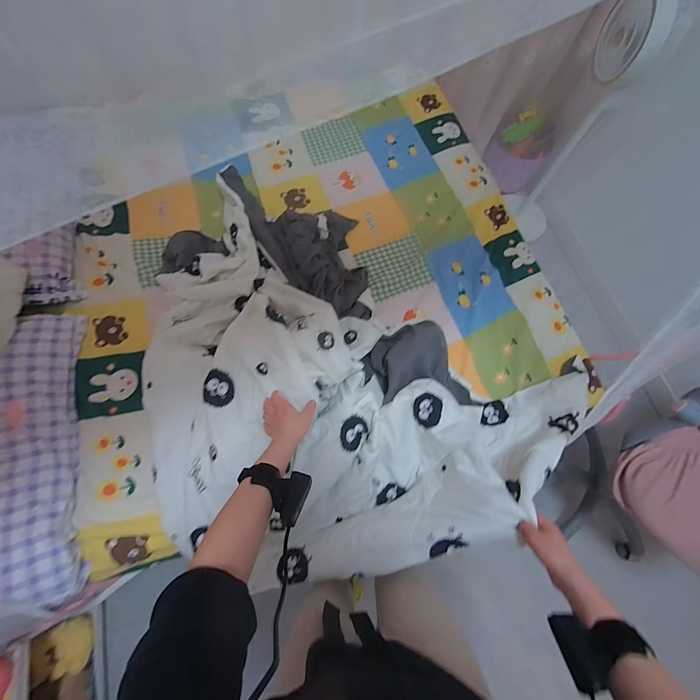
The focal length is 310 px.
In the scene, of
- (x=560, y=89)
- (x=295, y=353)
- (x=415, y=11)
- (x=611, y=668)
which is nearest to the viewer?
(x=611, y=668)

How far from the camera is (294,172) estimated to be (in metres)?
1.129

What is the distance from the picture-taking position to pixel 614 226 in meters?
1.403

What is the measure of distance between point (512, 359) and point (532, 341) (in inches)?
3.30

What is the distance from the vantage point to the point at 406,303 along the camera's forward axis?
3.103ft

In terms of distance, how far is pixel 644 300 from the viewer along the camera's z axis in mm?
1392

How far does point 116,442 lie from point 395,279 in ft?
2.862

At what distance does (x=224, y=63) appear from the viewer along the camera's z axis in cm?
121.8

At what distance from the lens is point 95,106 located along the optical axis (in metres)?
1.188

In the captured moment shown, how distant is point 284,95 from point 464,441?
4.590 ft

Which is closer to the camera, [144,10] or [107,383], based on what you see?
[107,383]

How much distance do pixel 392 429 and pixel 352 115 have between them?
1193 mm

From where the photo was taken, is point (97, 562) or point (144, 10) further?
point (144, 10)

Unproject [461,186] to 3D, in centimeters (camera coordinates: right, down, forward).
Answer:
(39.3, -57.4, 110.2)

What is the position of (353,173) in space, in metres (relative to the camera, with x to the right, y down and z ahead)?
(0.012, -0.631, 1.122)

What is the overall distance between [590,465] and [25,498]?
6.137 feet

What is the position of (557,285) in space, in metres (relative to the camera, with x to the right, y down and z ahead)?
(1.233, -0.385, 1.868)

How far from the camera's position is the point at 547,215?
65.35 inches

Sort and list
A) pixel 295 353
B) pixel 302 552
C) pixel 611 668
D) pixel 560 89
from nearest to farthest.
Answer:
pixel 611 668
pixel 295 353
pixel 302 552
pixel 560 89

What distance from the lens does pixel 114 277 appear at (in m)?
0.952

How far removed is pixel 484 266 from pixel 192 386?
912mm

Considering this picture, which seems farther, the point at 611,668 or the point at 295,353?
the point at 295,353

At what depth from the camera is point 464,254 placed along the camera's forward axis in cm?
99.4
